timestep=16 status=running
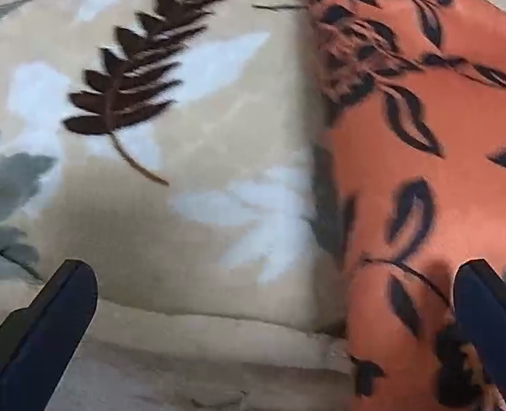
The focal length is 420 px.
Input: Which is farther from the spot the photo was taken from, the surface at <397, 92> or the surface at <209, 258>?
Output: Between the surface at <397, 92> and the surface at <209, 258>, the more distant from the lens is the surface at <209, 258>.
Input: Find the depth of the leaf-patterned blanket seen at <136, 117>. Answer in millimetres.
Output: The camera sees the leaf-patterned blanket seen at <136, 117> at a depth of 210 mm.
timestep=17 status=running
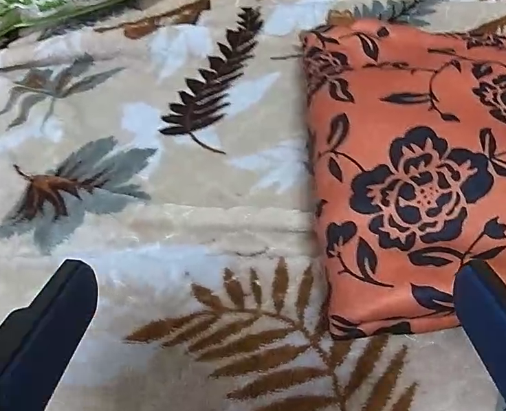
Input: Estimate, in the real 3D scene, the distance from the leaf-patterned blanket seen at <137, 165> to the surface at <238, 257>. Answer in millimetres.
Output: From the leaf-patterned blanket seen at <137, 165> to the surface at <238, 257> it is 134 mm.
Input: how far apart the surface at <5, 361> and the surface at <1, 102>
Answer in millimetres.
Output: The Euclidean distance from the surface at <5, 361> to the surface at <1, 102> measures 487 mm.
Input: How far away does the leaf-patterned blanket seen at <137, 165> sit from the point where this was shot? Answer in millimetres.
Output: Seen from the camera, the leaf-patterned blanket seen at <137, 165> lies at a depth of 351 mm.
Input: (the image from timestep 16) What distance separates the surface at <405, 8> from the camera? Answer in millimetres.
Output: Looking through the camera, the surface at <405, 8> is about 189 mm away.
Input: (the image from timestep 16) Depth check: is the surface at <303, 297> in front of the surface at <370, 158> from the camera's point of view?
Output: nope
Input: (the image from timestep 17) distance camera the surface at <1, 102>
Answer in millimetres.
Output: The distance from the camera to the surface at <1, 102> is 449 mm.
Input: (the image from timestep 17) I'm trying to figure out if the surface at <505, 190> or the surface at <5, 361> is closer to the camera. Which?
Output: Looking at the surface at <505, 190> and the surface at <5, 361>, what sits nearer the lens is the surface at <5, 361>.
